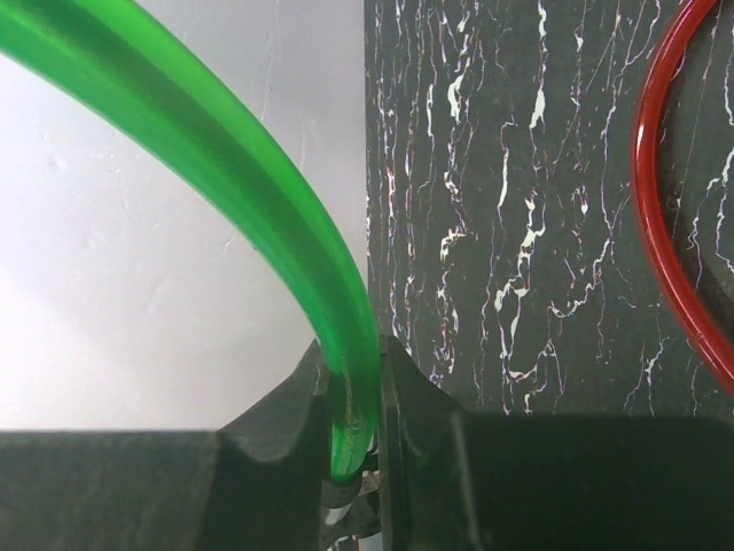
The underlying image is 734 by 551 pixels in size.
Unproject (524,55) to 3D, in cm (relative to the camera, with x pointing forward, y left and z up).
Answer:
(36.8, -11.6, 16.2)

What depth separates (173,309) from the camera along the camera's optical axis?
0.761 meters

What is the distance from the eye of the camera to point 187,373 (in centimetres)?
80.0

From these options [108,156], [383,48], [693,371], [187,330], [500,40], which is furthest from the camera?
[187,330]

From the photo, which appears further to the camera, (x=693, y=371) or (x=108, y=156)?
(x=108, y=156)

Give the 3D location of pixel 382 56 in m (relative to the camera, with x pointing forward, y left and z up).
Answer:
(0.623, -0.019, 0.273)

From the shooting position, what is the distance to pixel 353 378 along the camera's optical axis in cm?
11.0

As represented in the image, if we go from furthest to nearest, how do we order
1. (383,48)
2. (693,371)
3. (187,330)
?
(187,330) > (383,48) > (693,371)

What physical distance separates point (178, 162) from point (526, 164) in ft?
1.149

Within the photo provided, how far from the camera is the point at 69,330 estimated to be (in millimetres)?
722

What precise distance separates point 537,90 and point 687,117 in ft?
0.411

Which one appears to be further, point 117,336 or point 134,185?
point 117,336

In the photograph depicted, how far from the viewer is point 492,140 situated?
42.0cm

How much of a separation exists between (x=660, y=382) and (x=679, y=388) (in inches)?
0.52

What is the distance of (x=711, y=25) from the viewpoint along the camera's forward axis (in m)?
0.237

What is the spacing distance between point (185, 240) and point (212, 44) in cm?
27.5

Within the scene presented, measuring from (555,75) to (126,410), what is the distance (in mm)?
766

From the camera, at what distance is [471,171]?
0.456 m

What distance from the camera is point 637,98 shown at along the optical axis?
281 millimetres

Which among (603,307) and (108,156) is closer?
(603,307)

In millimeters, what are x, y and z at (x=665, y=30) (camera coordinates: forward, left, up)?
(260, -157, 128)

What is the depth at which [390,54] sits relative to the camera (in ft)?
1.958

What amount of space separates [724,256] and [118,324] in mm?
746
